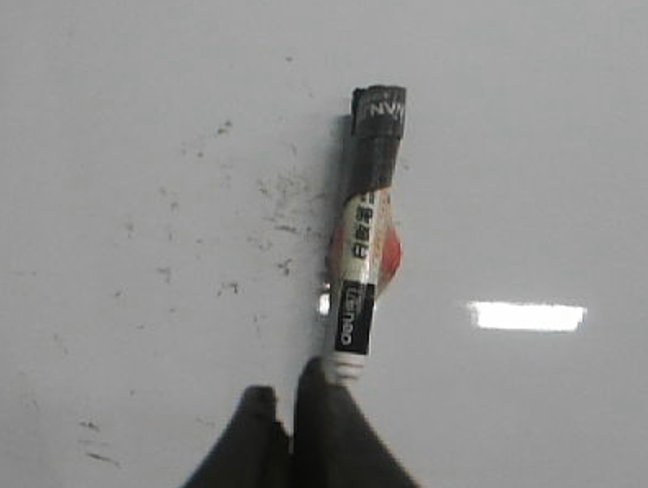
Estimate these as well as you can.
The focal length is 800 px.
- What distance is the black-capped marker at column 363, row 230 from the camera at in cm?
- approx. 31.9 centimetres
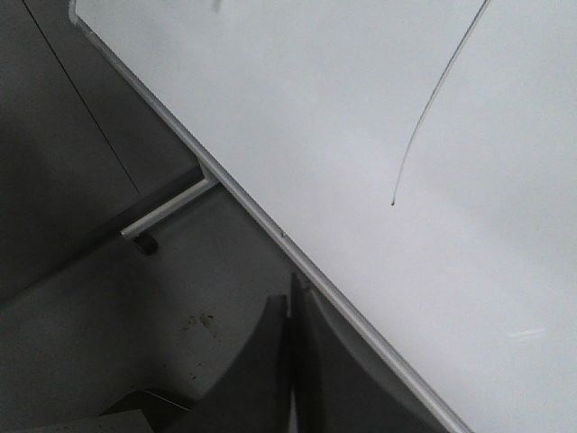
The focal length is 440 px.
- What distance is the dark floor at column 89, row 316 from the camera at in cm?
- approx. 117.8 centimetres
